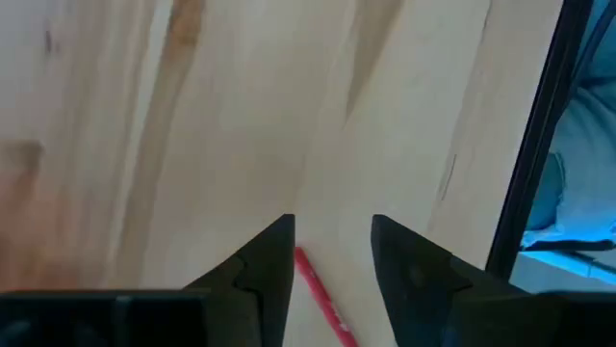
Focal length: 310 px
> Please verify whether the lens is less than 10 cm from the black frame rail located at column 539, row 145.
No.
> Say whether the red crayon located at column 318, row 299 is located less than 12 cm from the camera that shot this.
No.
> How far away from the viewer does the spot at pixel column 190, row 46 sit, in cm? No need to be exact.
17
